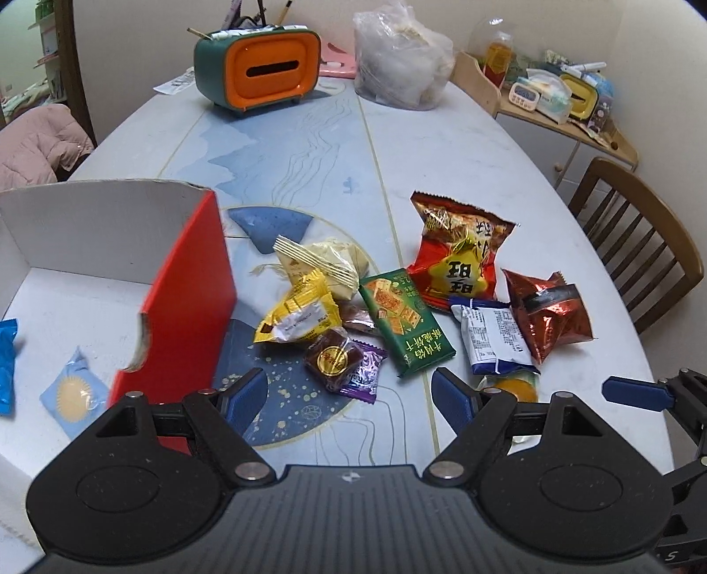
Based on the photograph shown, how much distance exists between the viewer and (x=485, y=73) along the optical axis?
0.662 m

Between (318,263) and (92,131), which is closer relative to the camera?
(318,263)

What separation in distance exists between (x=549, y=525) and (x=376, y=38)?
0.664 m

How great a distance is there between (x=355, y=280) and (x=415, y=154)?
306 mm

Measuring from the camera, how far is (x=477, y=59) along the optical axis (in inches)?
27.09

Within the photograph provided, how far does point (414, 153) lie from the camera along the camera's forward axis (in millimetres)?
443

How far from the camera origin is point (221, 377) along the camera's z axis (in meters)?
0.216

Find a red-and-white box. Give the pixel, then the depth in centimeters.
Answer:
(186,287), 15.9 centimeters

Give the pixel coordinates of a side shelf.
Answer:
(547, 123)

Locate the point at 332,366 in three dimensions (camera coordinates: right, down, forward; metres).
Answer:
(-0.011, 0.046, 0.206)

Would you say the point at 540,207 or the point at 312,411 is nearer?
the point at 312,411

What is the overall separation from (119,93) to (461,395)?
1243mm

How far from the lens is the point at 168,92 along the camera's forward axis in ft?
1.802

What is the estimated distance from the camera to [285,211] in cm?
33.0

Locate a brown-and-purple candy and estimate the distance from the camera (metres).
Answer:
[345,362], 0.207 metres

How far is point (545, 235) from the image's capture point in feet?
1.213

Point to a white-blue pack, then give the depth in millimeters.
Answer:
[491, 336], 240 millimeters

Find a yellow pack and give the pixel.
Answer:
(301,314)

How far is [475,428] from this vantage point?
0.238 ft

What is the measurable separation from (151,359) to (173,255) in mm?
50

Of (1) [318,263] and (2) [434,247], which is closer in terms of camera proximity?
(1) [318,263]

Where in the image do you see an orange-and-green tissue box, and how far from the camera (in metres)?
[261, 71], 0.426 metres

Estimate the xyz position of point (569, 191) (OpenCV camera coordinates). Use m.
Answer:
(0.647, -0.304, 0.786)
